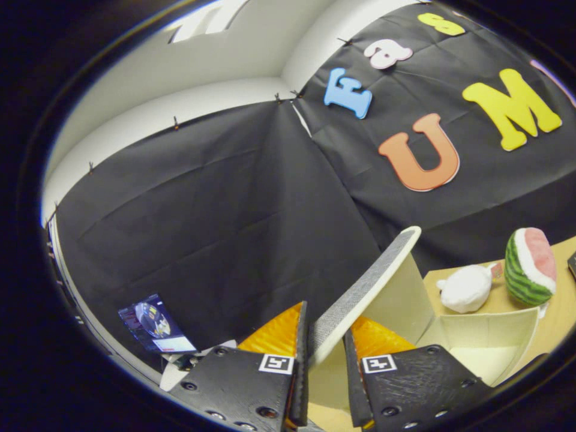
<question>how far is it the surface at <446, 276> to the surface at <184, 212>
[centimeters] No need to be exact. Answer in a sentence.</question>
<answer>In the real scene, the surface at <446, 276> and the surface at <184, 212> are separated by 116 cm, point to point.</answer>
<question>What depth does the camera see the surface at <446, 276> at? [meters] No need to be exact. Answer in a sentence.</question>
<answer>The distance between the lens and the surface at <446, 276> is 0.53 m.</answer>
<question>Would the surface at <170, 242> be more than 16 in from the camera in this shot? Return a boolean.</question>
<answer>True</answer>
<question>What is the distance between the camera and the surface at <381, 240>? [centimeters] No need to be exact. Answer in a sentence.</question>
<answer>The z-distance from the camera to the surface at <381, 240> is 92 cm.</answer>
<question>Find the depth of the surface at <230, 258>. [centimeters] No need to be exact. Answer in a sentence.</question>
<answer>The estimated depth of the surface at <230, 258> from the camera is 81 cm.</answer>
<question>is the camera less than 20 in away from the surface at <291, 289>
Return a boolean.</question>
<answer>False</answer>
